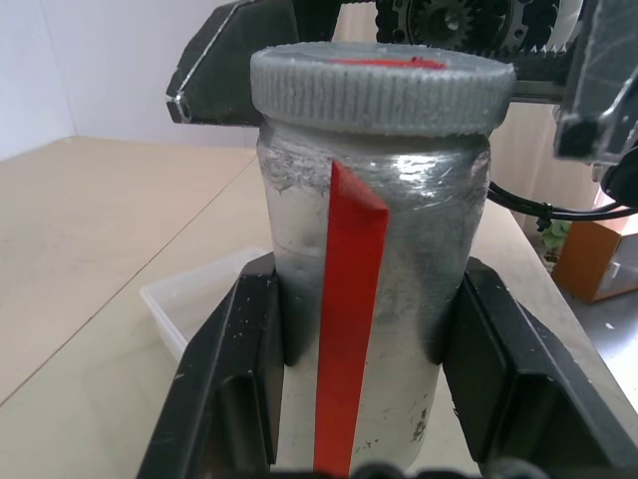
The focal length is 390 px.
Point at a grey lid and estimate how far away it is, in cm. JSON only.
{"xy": [449, 94], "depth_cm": 5.6}
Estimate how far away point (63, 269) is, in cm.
35.8
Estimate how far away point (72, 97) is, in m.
0.757
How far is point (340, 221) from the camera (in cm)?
6.2
